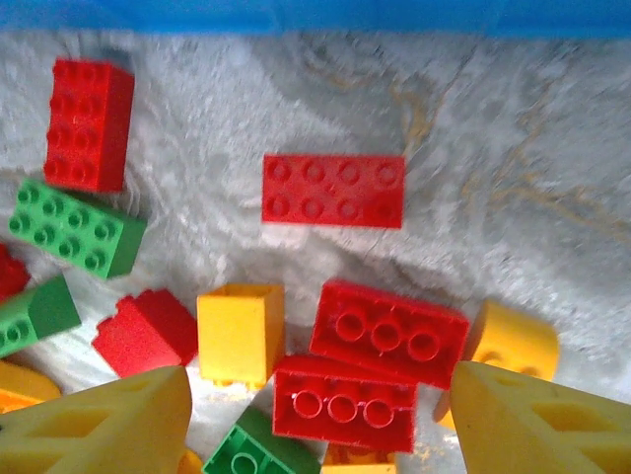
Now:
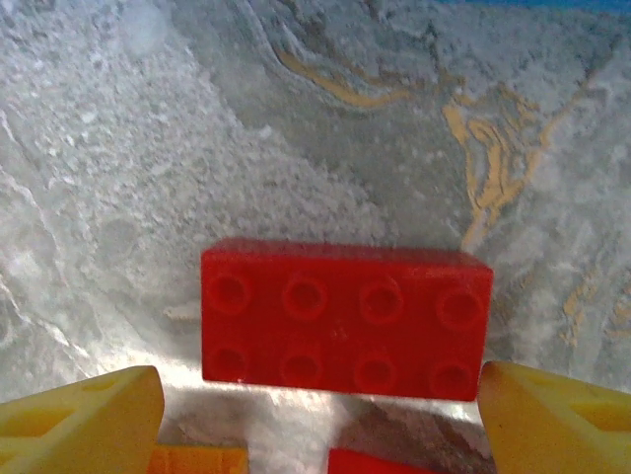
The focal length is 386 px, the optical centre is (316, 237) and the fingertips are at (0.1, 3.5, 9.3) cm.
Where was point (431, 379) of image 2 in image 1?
[375, 215]
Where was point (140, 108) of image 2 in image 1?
[234, 94]
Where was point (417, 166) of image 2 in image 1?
[375, 117]
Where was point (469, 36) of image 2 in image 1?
[399, 50]
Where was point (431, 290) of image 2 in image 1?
[373, 168]
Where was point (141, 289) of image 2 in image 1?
[229, 191]
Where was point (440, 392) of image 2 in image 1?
[381, 223]
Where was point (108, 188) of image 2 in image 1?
[215, 137]
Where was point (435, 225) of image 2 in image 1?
[386, 148]
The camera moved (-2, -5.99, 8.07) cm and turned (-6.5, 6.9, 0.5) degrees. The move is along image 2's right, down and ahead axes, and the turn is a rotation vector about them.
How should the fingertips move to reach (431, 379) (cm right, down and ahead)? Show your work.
Match in image 1: (375, 215)
Lens distortion: small
Corrected for the turn = (375, 215) rotated by (6.5, -6.9, -0.5) degrees = (328, 171)
Disparity in y = 171 - 379 = -208 px
Pixels from centre = 171 - 237 = -66 px
Depth = (focal length · move down - pixels from centre · move ahead) / disparity = (386 · (-5.99) - (-66) · 8.07) / (-208) = (-2312.14 - (-532.62)) / (-208) = -1779.52 / (-208) = 8.6 cm
Right of the camera = (x - centre x) · depth / focal length = (431 - 316) · 8.6 / 386 = 2.6 cm
Down from the camera = (y - centre y) · depth / focal length = (379 - 237) · 8.6 / 386 = 3.2 cm
From the fingertips = (right, down, depth) - fingertips = (2.6, 3.2, 8.6) - (0.1, 3.5, 9.3) = (2.5, -0.3, -0.7) cm
Is that point where the fingertips would close? maybe
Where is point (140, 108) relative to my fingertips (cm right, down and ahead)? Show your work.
Match in image 1: (234, 94)
Lens distortion: small
Corrected for the turn = (234, 94) rotated by (6.5, -6.9, -0.5) degrees = (177, 37)
Disparity in y = 37 - 108 = -71 px
Pixels from centre = 37 - 237 = -200 px
Depth = (focal length · move down - pixels from centre · move ahead) / disparity = (386 · (-5.99) - (-200) · 8.07) / (-71) = (-2312.14 - (-1614)) / (-71) = -698.14 / (-71) = 9.8 cm
Right of the camera = (x - centre x) · depth / focal length = (140 - 316) · 9.8 / 386 = -4.5 cm
Down from the camera = (y - centre y) · depth / focal length = (108 - 237) · 9.8 / 386 = -3.3 cm
From the fingertips = (right, down, depth) - fingertips = (-4.5, -3.3, 9.8) - (0.1, 3.5, 9.3) = (-4.6, -6.8, 0.5) cm
Is that point where the fingertips would close? no
